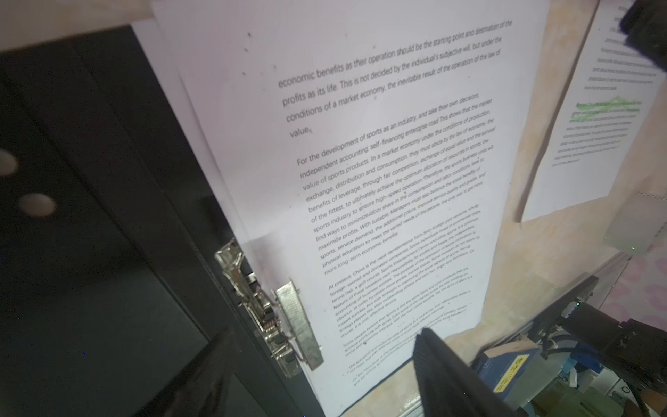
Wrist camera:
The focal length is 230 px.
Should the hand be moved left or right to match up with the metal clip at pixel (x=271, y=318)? Left
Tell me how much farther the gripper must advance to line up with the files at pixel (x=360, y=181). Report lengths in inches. Approximately 2.6 in
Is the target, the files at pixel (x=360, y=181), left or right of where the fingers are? Right
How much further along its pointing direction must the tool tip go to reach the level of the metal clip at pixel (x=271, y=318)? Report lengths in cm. Approximately 3.5 cm
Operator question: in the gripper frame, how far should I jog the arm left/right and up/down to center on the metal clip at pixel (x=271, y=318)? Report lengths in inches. 1.2 in to the left, 1.1 in down
